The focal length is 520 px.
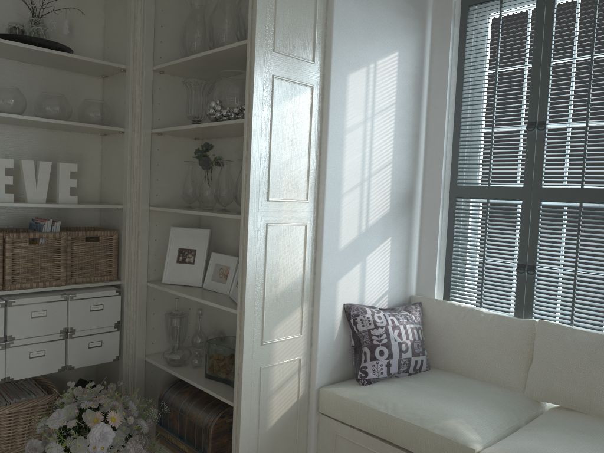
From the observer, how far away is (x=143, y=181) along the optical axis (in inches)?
108

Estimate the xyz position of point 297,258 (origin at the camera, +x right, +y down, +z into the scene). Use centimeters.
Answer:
(-2, 14, 231)

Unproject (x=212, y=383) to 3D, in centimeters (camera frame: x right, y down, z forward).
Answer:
(-43, 75, 250)

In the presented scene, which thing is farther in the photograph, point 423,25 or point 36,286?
point 423,25

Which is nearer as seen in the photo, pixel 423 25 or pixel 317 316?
pixel 317 316

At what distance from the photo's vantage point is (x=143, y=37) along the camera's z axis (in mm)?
2728

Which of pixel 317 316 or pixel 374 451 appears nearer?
pixel 374 451

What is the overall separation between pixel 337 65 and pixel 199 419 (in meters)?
1.74

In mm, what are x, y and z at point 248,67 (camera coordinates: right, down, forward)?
(-214, -636, 2092)

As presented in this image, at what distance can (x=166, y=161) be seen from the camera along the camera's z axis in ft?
9.40

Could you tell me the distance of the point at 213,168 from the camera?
8.86ft

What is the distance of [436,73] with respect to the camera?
2.84 metres

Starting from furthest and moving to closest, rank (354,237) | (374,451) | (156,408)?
(156,408) → (354,237) → (374,451)

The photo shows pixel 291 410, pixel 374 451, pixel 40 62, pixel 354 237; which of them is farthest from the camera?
pixel 40 62

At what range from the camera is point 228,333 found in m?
2.85

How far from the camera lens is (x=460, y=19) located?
2.71 m

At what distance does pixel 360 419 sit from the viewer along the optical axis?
224cm

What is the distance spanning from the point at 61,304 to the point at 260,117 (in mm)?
1363

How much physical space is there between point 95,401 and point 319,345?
99 centimetres

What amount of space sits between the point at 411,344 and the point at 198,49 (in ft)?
6.01

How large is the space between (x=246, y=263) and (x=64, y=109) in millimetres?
1291

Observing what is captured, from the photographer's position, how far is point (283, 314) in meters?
2.28

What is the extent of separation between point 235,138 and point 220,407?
53.6 inches
